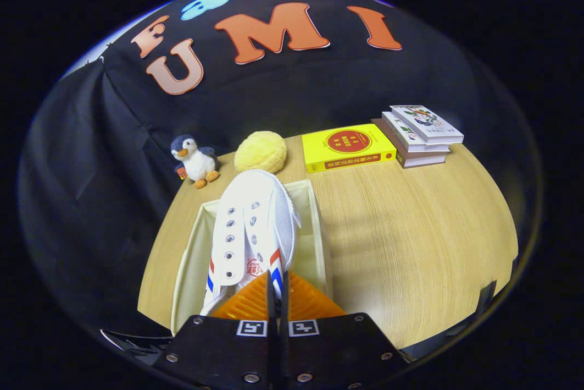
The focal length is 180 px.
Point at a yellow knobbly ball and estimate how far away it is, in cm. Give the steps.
Pixel: (261, 151)
Endpoints: (236, 151), (287, 153)
Size in pixels = sqrt((287 - 236)^2 + (153 - 151)^2) = 51 px
Physical size: about 14.8 cm
Distance = focal length * physical size / size in pixels = 180 * 14.8 / 51 = 52.2 cm
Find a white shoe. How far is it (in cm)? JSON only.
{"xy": [248, 230], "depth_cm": 15.7}
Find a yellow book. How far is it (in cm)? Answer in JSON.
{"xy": [347, 147], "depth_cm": 46.5}
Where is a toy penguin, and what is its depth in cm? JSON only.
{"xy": [194, 159], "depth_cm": 57.3}
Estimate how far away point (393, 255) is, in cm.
26.7
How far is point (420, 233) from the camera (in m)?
0.270
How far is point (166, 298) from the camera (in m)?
0.323
